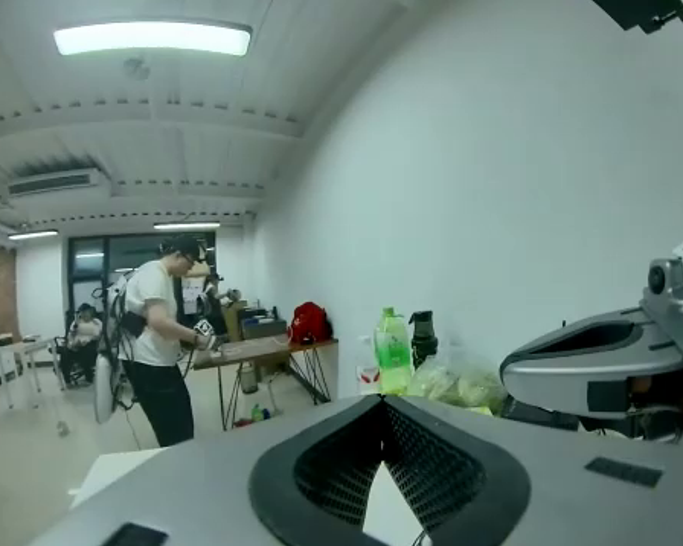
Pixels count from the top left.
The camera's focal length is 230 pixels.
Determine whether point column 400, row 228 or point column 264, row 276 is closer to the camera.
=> point column 400, row 228
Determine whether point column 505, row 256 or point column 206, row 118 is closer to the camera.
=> point column 505, row 256
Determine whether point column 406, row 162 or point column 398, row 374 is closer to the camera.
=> point column 398, row 374
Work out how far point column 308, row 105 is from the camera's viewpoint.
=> about 209.5 cm
